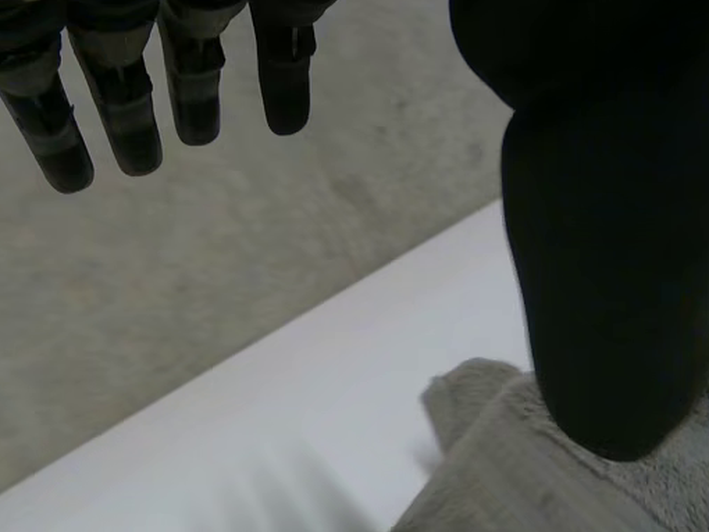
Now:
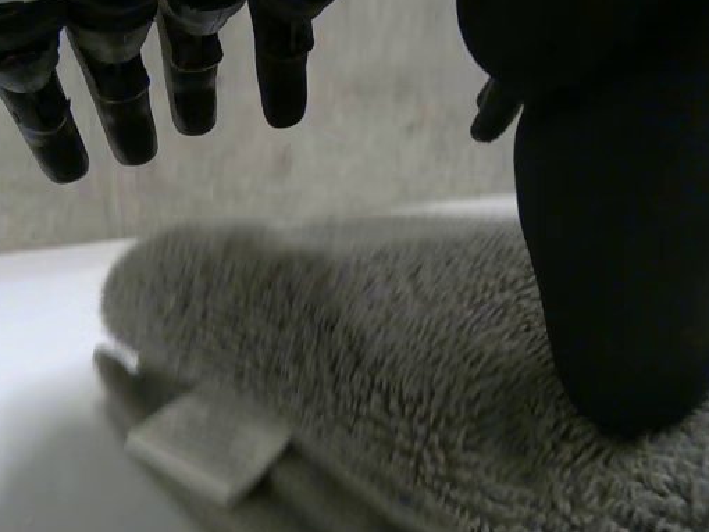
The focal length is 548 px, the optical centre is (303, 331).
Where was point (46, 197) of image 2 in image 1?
[301, 267]
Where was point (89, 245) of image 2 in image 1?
[347, 291]
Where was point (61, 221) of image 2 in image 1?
[318, 280]
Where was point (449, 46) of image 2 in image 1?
out of view
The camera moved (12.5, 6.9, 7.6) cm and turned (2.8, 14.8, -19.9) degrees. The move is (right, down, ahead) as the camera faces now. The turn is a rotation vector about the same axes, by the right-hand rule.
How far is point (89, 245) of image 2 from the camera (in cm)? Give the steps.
Match in image 1: (347, 291)
Lens distortion: small
Without the rotation = (347, 291) rotated by (-2.8, -14.8, 19.9) degrees = (214, 310)
Parallax in x = 214 - 89 = 125 px
Pixels from centre = 214 - 303 = -89 px
Depth = (focal length * move right - pixels from centre * move ahead) / parallax = (548 * 12.5 - (-89) * 7.6) / 125 = (6850 - (-676.4)) / 125 = 7526.4 / 125 = 60.2 cm
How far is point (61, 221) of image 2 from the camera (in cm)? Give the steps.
Match in image 1: (318, 280)
Lens distortion: small
Without the rotation = (318, 280) rotated by (-2.8, -14.8, 19.9) degrees = (190, 289)
Parallax in x = 190 - 61 = 129 px
Pixels from centre = 190 - 303 = -113 px
Depth = (focal length * move right - pixels from centre * move ahead) / parallax = (548 * 12.5 - (-113) * 7.6) / 129 = (6850 - (-858.8)) / 129 = 7708.8 / 129 = 59.8 cm
